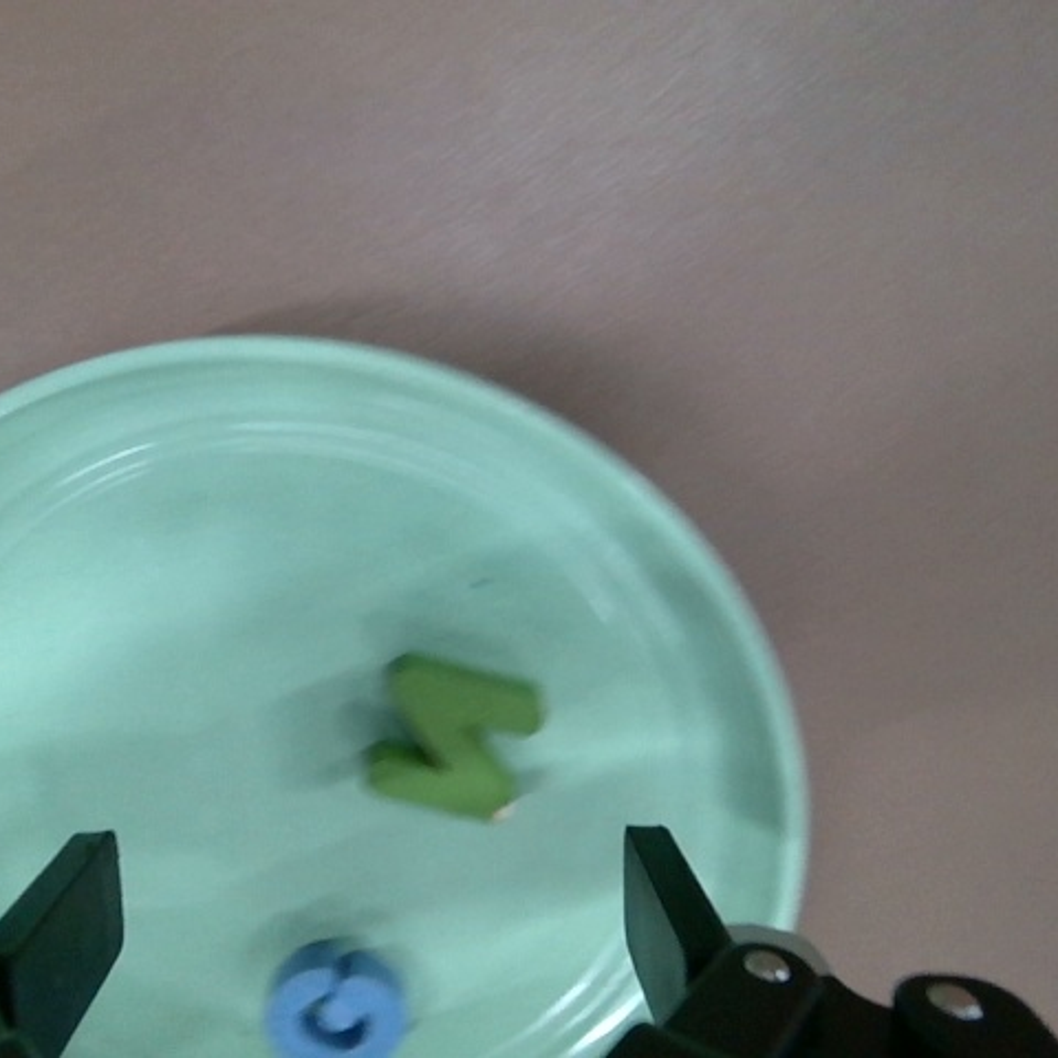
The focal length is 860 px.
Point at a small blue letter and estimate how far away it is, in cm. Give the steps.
Location: (338, 999)
Edge pixels: (270, 998), (404, 998)
Size in pixels = 404 − 270 = 134 px
True size ≈ 3.0 cm
Distance from the camera = focal length × true size / size in pixels = 860 × 3.0 / 134 = 19.3 cm
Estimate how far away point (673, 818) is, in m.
0.175
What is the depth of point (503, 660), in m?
0.172
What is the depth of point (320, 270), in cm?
15.8
